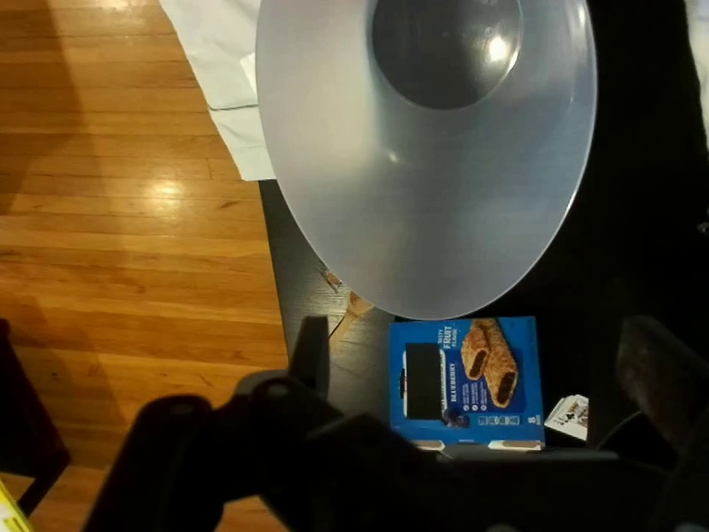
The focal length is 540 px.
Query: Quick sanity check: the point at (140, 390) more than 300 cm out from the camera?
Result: no
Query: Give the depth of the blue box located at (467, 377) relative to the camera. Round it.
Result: 71 cm
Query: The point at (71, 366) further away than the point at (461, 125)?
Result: yes
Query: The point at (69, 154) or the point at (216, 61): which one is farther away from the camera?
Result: the point at (69, 154)
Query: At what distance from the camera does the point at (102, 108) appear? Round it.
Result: 152 cm
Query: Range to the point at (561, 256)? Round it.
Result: 68 cm
